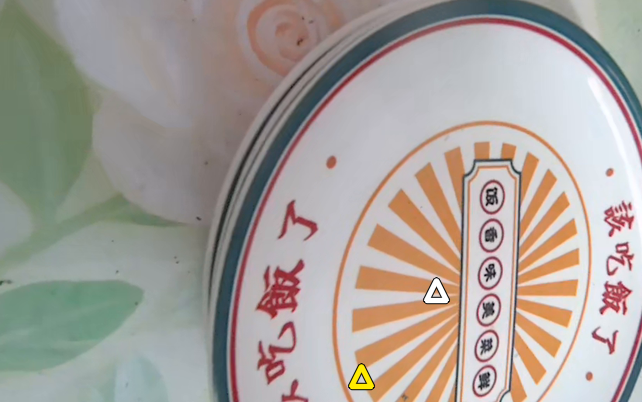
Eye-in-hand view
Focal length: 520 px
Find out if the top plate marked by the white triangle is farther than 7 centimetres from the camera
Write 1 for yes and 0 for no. 1
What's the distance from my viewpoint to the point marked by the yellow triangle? 16.5 centimetres.
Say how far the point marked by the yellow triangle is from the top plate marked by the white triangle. 3.4 centimetres.
